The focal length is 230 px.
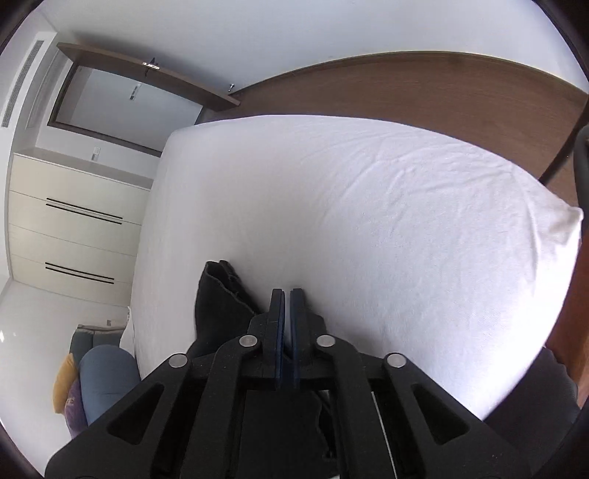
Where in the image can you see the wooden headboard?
(423, 88)

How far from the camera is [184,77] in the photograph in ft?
5.041

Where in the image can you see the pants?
(221, 306)

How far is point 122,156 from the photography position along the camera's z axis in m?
2.100
